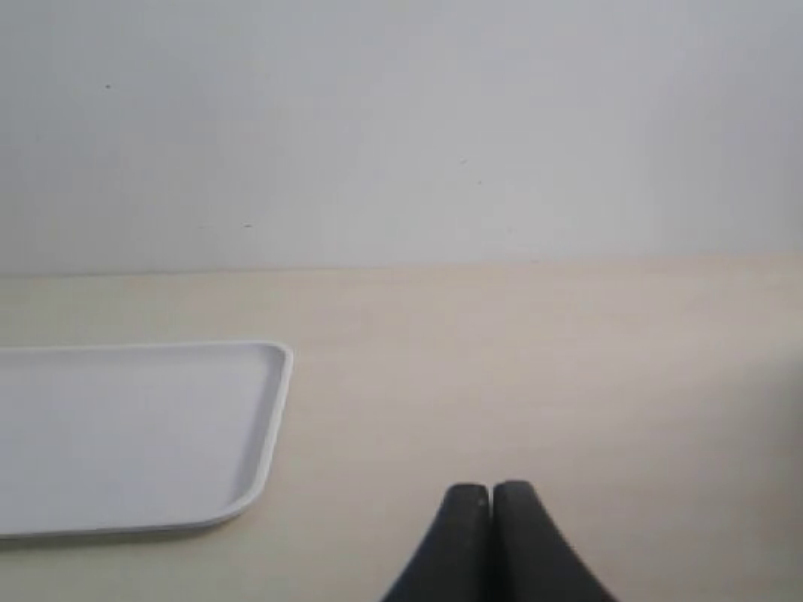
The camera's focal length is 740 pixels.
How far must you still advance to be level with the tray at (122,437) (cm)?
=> 30.6 cm
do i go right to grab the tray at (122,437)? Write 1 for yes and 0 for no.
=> 0
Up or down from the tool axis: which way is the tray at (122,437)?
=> down
